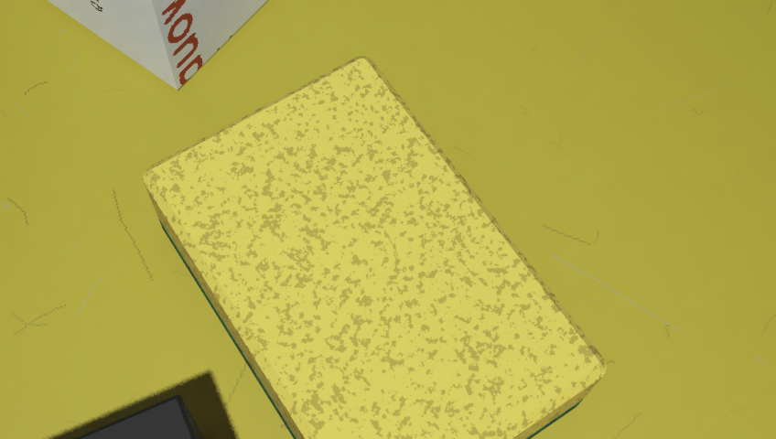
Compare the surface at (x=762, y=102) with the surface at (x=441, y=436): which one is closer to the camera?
surface at (x=441, y=436)
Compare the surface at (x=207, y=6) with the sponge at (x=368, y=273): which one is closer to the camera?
sponge at (x=368, y=273)
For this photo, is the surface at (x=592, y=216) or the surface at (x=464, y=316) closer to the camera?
surface at (x=464, y=316)
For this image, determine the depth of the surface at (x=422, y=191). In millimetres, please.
215
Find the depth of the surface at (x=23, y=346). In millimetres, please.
225
